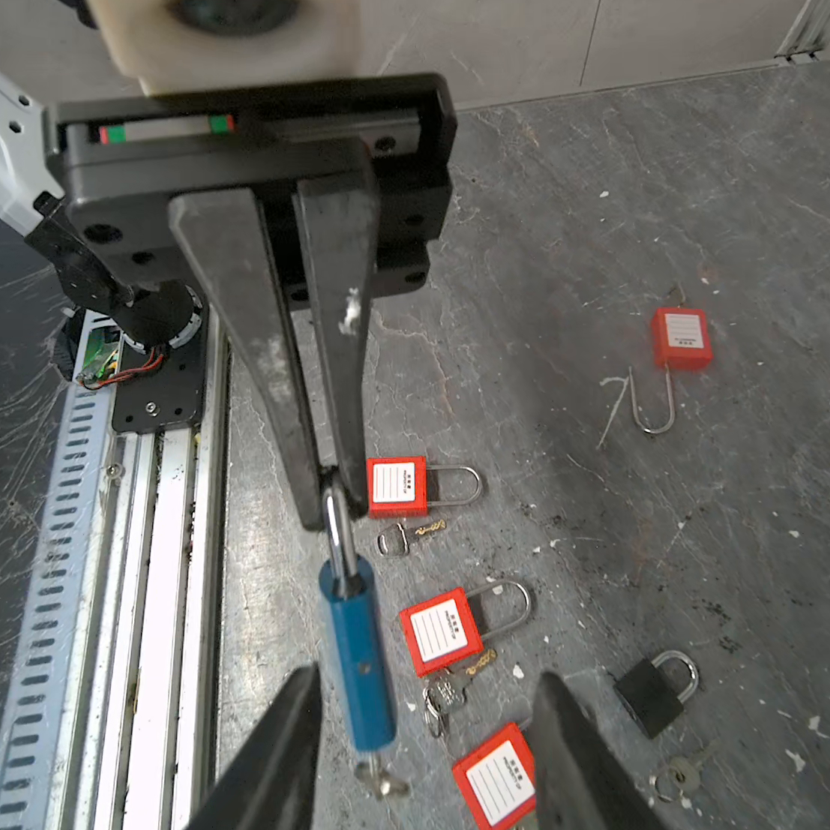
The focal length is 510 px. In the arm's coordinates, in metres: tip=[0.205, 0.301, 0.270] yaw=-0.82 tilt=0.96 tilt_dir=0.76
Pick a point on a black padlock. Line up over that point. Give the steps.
Black padlock: pixel (653, 702)
Going straight down, the gripper lands at: (425, 696)
Gap right in the picture: about 0.140 m
Gap up in the picture: about -0.004 m
Picture right, in the arm's axes = (cos(yaw), sin(yaw)) = (cos(-0.82), sin(-0.82)) = (0.682, -0.731)
Picture up, in the arm's axes = (-sin(yaw), cos(yaw)) = (0.731, 0.682)
Move = gap right * picture right + gap up * picture up = 0.140 * (0.682, -0.731) + (-0.004) * (0.731, 0.682) = (0.093, -0.105) m
Target = tip + move = (0.205, 0.301) + (0.093, -0.105) = (0.298, 0.196) m
Distance to move = sqrt(0.093^2 + (-0.105)^2) = 0.140 m
Lined up before the move (within 0.02 m)? 0.140 >= 0.02, so no
